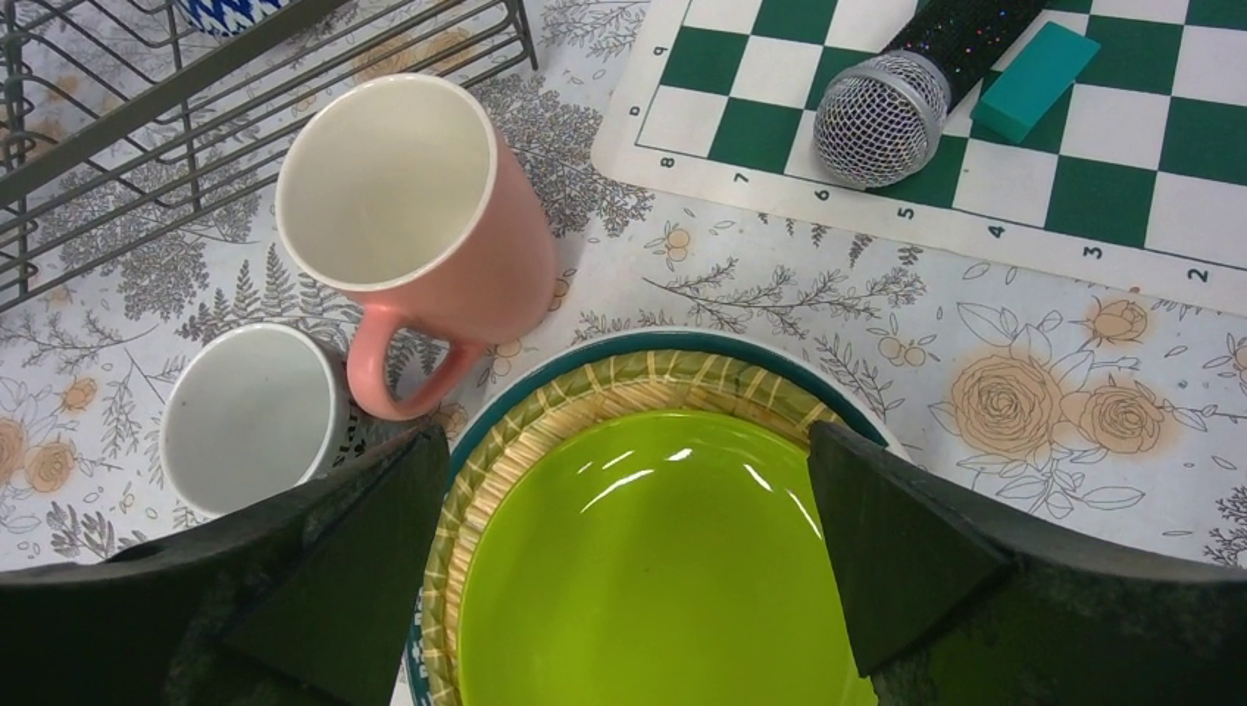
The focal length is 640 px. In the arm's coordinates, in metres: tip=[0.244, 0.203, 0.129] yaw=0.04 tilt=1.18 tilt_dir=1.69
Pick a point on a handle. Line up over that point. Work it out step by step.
Handle: pixel (383, 322)
Going straight down, the gripper lands at: (680, 481)
Error right in the image: about -0.091 m
Error up in the image: about 0.049 m
Image right, in the arm's axes = (cos(yaw), sin(yaw)) = (cos(0.04), sin(0.04)) = (0.999, 0.040)
Image up, in the arm's axes = (-sin(yaw), cos(yaw)) = (-0.040, 0.999)
Move = error right * image right + error up * image up = -0.091 * (0.999, 0.040) + 0.049 * (-0.040, 0.999) = (-0.093, 0.045) m
New position = tip + move = (0.244, 0.203) + (-0.093, 0.045) = (0.151, 0.248) m
Distance to move = sqrt((-0.093)^2 + 0.045^2) = 0.103 m
Lined up already (within 0.02 m)? 0.103 >= 0.02, so no
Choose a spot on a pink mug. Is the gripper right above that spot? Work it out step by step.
Pink mug: pixel (413, 224)
Going straight down, the gripper lands at: (680, 481)
Error right in the image: about -0.109 m
Error up in the image: about 0.109 m
Image right, in the arm's axes = (cos(yaw), sin(yaw)) = (cos(0.04), sin(0.04)) = (0.999, 0.040)
Image up, in the arm's axes = (-sin(yaw), cos(yaw)) = (-0.040, 0.999)
Move = error right * image right + error up * image up = -0.109 * (0.999, 0.040) + 0.109 * (-0.040, 0.999) = (-0.113, 0.105) m
New position = tip + move = (0.244, 0.203) + (-0.113, 0.105) = (0.131, 0.308) m
Distance to move = sqrt((-0.113)^2 + 0.105^2) = 0.154 m
Lined up (within 0.02 m)? 0.154 >= 0.02, so no
